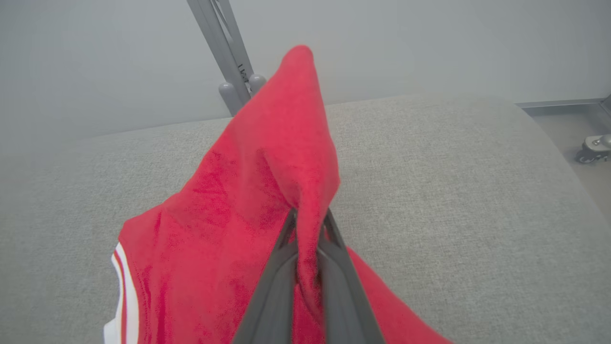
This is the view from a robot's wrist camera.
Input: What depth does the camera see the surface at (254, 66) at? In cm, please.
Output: 56cm
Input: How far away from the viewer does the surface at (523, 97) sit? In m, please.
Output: 0.62m
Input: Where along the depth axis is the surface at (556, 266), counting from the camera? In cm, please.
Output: 18cm
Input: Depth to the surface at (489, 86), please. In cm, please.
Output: 61cm
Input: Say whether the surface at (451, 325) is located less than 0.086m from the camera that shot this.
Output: no
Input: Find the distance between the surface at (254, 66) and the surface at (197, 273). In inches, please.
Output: 20in
